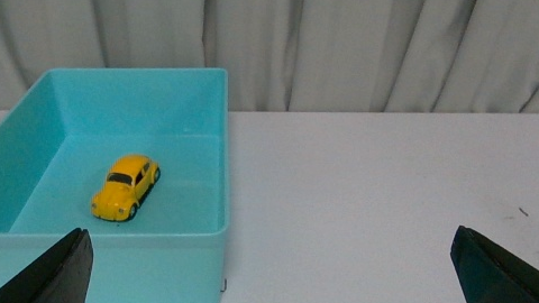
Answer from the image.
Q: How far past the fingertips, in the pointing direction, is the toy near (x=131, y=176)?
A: roughly 30.7 centimetres
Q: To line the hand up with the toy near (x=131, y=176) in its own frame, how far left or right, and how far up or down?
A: left: 10.6 centimetres and down: 19.9 centimetres
